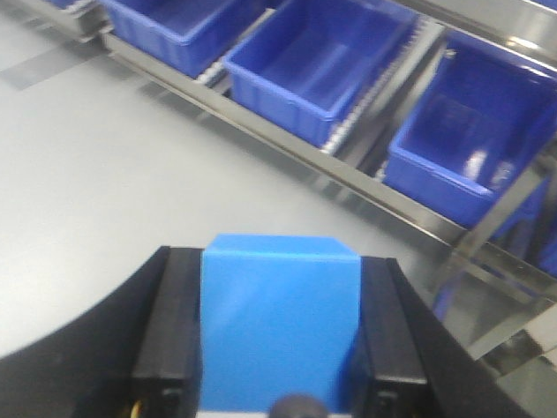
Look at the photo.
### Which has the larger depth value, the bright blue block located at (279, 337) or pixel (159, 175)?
Pixel (159, 175).

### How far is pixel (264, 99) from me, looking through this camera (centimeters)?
121 centimeters.

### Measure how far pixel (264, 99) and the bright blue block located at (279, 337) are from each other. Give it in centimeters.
115 centimeters.

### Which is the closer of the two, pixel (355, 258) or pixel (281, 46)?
Pixel (355, 258).

